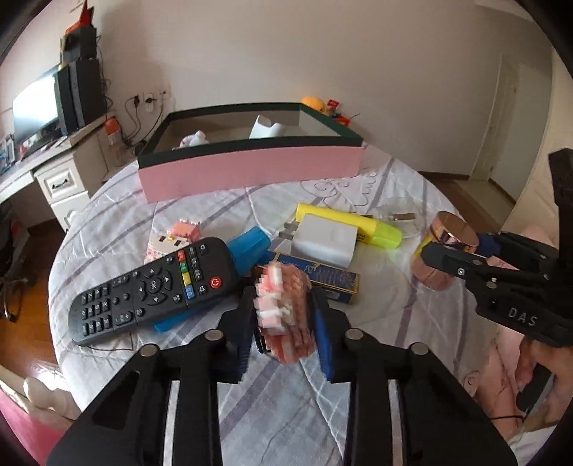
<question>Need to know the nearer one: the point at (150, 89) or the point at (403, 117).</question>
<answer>The point at (150, 89)</answer>
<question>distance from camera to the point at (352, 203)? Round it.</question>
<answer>About 0.24 meters</answer>
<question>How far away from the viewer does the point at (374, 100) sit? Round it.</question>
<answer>About 1.29 meters</answer>
